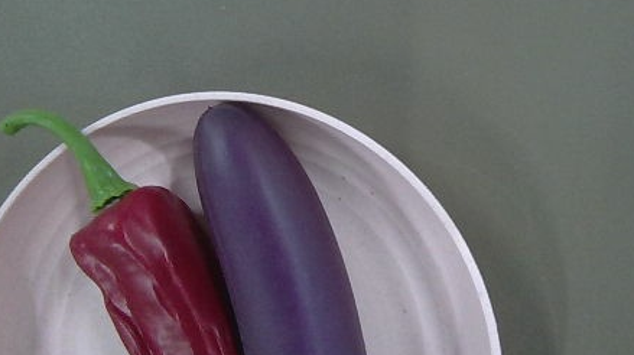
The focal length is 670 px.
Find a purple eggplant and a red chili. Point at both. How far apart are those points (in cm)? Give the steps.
Purple eggplant: at (280, 264), depth ≈ 21.6 cm
Red chili: at (143, 250), depth ≈ 22.1 cm
Gap across the image ≈ 4.6 cm
Depth gap = 22.1 − 21.6 = 0.5 cm
Straight-line distance = √(gap across the image² + depth gap²) = √(4.6² + 0.5²) = 4.6 cm
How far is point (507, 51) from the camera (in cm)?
25.3
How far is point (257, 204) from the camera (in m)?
0.219
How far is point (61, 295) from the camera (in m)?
0.261
